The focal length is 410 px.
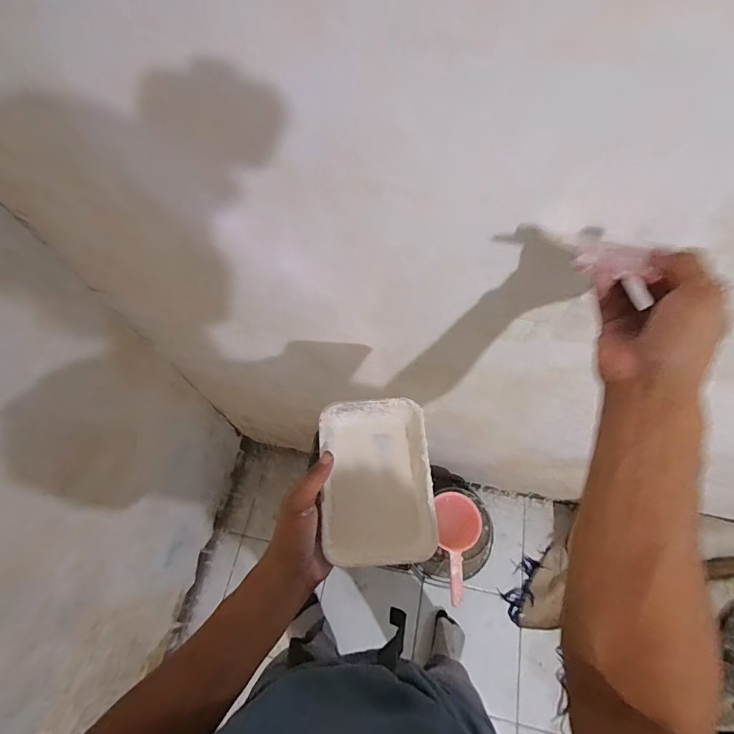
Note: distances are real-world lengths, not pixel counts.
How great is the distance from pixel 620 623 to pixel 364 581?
1.097 metres

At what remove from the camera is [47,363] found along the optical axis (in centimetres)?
67.4

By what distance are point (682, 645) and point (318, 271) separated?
1.607 ft

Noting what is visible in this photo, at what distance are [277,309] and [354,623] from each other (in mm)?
1029

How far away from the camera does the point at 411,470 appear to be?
482 mm

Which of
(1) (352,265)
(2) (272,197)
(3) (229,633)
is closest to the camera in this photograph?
(3) (229,633)

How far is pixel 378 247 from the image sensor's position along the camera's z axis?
1.502 ft

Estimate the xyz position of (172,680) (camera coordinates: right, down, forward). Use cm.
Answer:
(-16.5, 26.5, 35.2)

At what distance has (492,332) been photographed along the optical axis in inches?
22.25

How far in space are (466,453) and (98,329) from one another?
0.824 m

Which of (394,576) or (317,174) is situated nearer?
(317,174)

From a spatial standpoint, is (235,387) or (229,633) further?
(235,387)

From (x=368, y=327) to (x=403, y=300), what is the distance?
100 mm

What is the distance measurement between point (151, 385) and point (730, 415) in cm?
116.0

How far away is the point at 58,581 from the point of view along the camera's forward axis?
2.438 ft

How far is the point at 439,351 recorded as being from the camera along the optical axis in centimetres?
64.3

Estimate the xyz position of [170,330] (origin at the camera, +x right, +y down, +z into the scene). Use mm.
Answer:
(-398, -76, 835)

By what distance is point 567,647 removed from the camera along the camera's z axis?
0.319 meters

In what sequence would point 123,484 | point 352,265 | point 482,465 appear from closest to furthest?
point 352,265, point 123,484, point 482,465

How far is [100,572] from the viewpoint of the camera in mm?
842

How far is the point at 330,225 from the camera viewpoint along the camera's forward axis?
45.5 cm

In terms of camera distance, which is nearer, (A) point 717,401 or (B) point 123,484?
(A) point 717,401

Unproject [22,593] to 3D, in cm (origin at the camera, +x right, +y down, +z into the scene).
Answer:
(-55.9, 36.6, 67.2)
